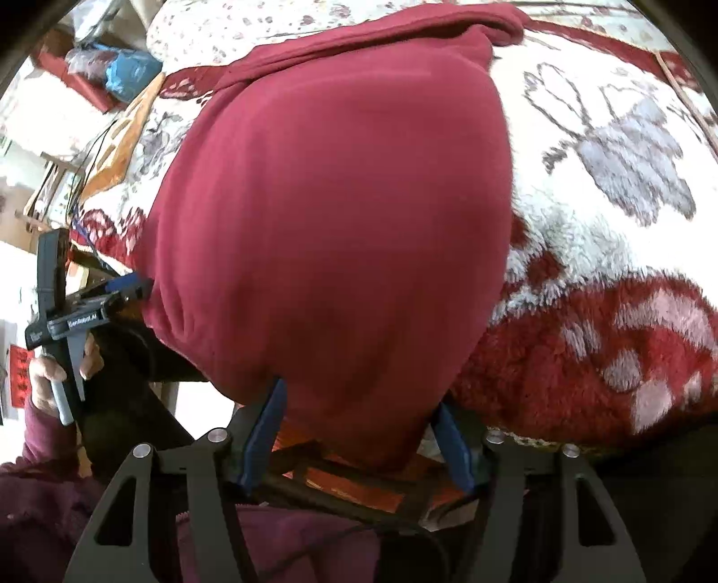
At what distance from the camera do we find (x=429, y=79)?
0.106 metres

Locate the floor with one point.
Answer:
(46,108)

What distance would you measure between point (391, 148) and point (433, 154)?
0.065ft

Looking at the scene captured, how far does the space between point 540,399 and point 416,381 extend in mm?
57

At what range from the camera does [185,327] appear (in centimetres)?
18.2

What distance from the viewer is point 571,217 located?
0.088 meters

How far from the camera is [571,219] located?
8.8 centimetres

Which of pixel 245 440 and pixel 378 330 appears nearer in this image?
pixel 245 440

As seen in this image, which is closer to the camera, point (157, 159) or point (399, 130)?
point (399, 130)

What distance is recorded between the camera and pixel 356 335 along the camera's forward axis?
120mm

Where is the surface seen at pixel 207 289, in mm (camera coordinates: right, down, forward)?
(-96, -12, 162)

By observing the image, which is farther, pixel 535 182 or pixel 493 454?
pixel 535 182

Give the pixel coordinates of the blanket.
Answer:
[605, 224]

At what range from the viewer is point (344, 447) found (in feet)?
0.445

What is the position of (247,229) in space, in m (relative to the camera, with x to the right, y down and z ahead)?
(-0.061, -0.046, 0.146)

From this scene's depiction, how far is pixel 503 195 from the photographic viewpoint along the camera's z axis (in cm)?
10.0

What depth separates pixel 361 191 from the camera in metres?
0.117

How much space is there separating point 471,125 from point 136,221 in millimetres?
396

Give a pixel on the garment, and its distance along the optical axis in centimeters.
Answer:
(340, 224), 12.0 centimeters

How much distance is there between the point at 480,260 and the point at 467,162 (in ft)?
0.145
